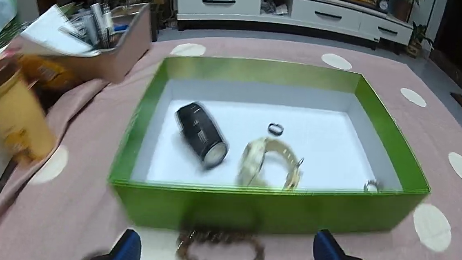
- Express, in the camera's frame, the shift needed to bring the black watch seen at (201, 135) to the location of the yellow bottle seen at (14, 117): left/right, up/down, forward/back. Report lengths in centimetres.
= left 22.8 / up 2.6 / back 3.5
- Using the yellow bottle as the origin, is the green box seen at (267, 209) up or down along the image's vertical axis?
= down
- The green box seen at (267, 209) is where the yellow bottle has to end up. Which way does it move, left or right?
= right
